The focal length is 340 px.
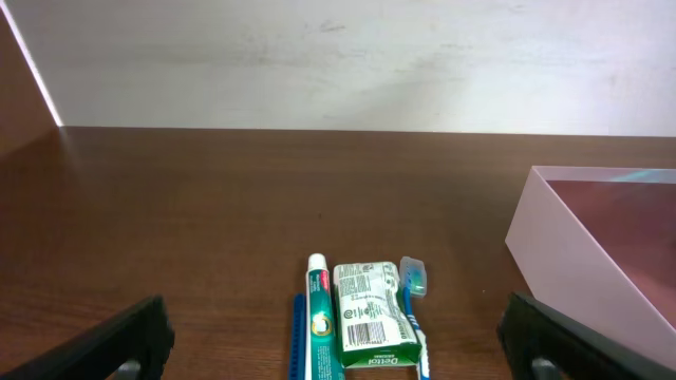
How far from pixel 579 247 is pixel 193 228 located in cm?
36.8

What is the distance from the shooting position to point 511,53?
542 millimetres

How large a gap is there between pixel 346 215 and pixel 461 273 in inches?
5.62

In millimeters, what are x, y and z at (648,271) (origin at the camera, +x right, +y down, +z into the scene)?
(301, 79, 330)

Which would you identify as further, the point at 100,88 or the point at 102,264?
the point at 100,88

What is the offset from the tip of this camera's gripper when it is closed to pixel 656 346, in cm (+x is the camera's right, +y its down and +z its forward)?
(17.4, 5.1, 9.0)

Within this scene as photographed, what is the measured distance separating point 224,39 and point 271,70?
8.6 cm

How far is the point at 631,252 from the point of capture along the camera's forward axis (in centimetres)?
35.1

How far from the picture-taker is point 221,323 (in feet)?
0.930

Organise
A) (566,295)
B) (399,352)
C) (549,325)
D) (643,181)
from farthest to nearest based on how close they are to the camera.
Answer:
(643,181)
(566,295)
(399,352)
(549,325)

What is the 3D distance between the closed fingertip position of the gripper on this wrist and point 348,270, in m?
0.204

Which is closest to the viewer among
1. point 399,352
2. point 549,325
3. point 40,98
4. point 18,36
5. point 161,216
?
point 549,325

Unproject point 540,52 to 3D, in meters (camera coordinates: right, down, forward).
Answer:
(0.320, -0.221, 0.539)

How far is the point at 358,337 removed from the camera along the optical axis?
0.783ft

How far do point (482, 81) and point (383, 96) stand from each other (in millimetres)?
164

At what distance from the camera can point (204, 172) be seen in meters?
0.495

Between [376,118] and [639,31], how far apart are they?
417 millimetres

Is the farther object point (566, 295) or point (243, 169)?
point (243, 169)

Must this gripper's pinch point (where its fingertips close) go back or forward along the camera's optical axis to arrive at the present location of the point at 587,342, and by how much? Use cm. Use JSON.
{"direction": "back", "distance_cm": 3.0}

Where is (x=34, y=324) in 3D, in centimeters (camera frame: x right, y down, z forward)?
(-25.1, 11.0, 28.0)

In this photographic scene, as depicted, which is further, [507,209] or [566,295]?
[507,209]

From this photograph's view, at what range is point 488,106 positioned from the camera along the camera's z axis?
1.937 feet

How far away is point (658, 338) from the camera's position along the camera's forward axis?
18.4 cm

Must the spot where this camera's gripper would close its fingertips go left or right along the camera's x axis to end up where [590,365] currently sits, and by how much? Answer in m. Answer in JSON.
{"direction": "right", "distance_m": 0.048}

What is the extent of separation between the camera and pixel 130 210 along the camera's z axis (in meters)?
0.417

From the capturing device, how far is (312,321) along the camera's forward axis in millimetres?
264

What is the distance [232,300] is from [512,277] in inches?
10.37
